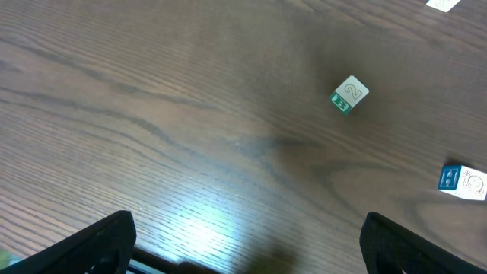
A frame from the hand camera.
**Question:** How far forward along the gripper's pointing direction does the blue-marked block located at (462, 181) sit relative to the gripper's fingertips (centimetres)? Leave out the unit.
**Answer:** 15.1

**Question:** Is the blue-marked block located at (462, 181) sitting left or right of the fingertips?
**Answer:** right

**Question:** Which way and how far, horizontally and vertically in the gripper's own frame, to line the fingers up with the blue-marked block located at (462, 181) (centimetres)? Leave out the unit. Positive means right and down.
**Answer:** (24.0, 9.0)

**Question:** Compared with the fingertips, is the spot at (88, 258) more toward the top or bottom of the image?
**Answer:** bottom

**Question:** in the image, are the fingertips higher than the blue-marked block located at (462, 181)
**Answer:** no

